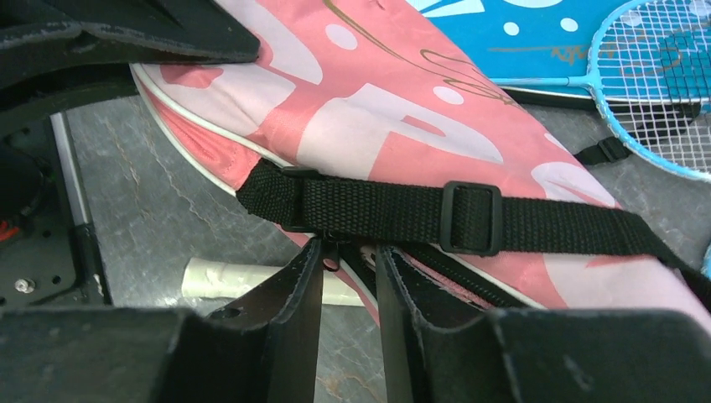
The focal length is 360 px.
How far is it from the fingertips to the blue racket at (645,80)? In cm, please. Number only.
35.5

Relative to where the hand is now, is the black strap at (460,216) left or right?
right

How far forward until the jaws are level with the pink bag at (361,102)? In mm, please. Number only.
50

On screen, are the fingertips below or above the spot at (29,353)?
Above

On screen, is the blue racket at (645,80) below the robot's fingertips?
Nope

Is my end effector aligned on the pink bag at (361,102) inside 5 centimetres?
Yep

